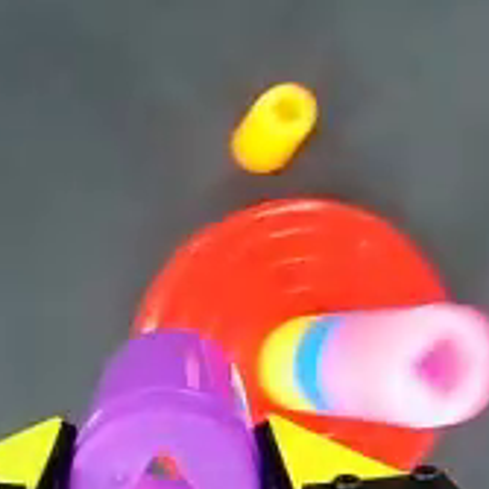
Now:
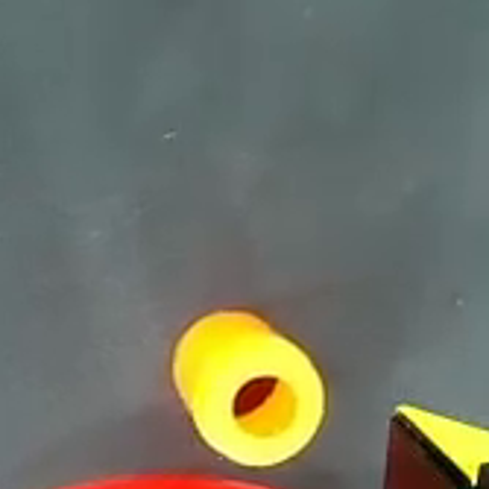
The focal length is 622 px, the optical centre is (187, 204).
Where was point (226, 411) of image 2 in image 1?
[274, 119]
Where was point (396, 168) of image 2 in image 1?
[312, 38]
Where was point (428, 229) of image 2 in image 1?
[338, 62]
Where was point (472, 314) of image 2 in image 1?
[375, 96]
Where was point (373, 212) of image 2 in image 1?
[308, 60]
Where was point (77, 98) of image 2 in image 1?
[151, 43]
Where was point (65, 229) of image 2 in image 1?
[165, 102]
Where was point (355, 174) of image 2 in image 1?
[293, 45]
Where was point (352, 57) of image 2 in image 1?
out of view
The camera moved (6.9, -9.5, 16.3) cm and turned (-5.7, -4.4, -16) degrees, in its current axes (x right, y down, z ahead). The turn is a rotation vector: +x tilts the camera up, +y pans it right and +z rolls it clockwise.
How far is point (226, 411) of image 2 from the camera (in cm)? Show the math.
Same point in image 1: (274, 119)
Lens distortion: too large to triangulate
Depth ≈ 12.1 cm
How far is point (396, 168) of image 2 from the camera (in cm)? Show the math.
Same point in image 1: (312, 38)
Lens distortion: too large to triangulate
Depth ≈ 17.8 cm
